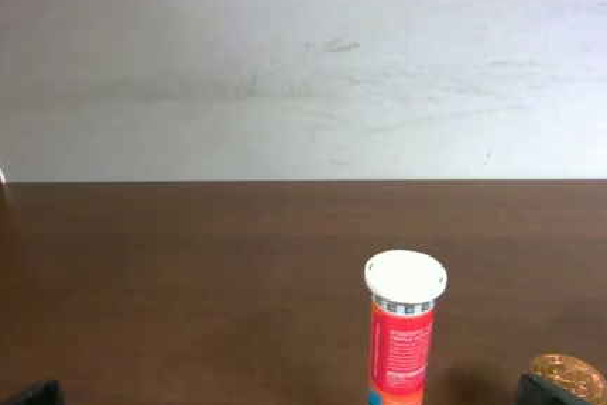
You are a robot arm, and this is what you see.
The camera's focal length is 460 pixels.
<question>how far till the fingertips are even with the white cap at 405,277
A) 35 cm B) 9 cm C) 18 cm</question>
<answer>B</answer>
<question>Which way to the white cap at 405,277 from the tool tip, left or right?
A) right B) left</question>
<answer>A</answer>
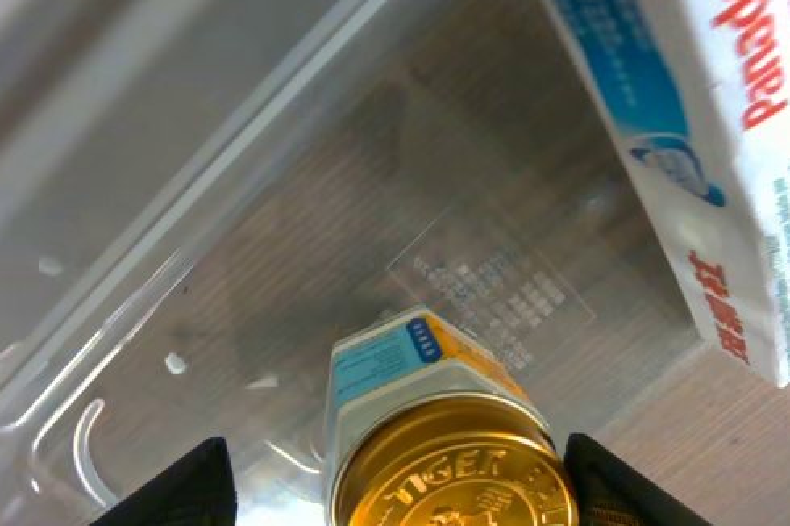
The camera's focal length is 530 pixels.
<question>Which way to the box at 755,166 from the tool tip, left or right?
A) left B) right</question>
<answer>B</answer>
